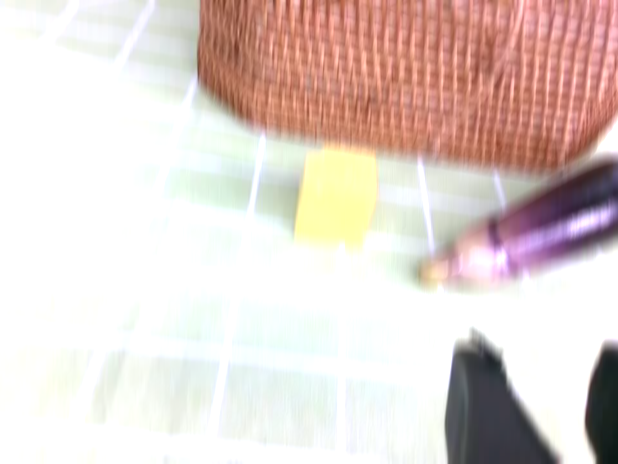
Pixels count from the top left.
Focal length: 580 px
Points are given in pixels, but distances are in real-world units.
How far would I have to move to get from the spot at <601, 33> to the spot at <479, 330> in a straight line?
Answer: ~6.3 inches.
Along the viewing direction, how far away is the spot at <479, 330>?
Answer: ~10.9 inches.
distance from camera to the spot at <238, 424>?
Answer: ~8.5 inches.
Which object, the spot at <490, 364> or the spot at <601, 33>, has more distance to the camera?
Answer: The spot at <601, 33>.
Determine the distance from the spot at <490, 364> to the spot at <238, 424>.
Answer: ~5.3 inches.
